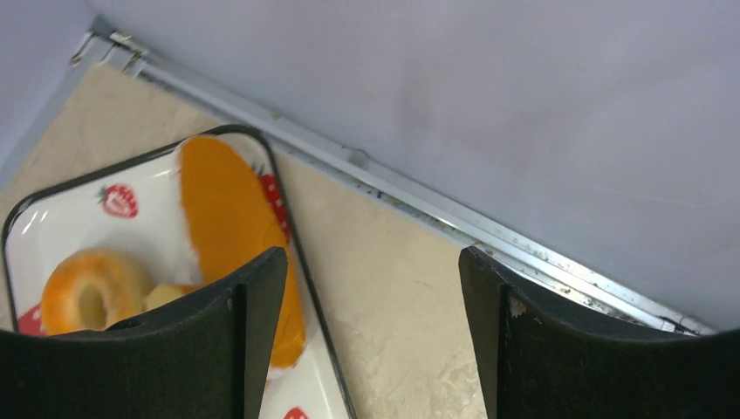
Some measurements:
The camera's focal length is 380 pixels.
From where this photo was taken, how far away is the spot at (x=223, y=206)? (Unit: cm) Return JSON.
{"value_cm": 29.1}
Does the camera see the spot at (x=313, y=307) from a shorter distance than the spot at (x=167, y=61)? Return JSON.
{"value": true}
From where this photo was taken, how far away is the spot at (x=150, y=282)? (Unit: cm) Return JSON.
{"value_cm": 33.4}
